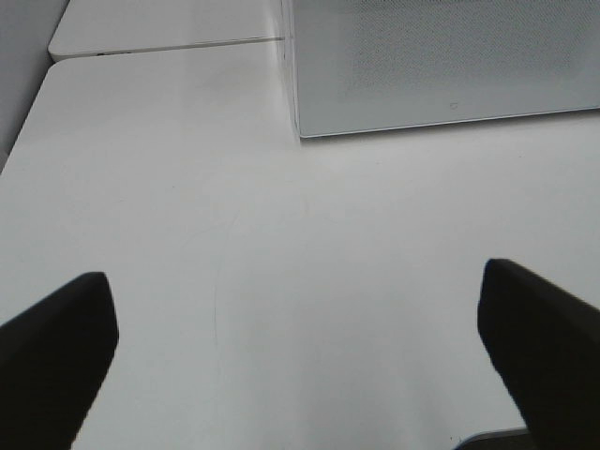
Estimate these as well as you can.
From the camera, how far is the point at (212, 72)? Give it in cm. 65.9 cm
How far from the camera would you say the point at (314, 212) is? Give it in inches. 18.6 in
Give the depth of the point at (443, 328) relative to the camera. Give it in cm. 38.0 cm
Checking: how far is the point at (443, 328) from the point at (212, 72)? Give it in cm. 46.9 cm
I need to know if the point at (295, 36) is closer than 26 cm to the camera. No
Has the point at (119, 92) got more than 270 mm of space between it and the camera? Yes
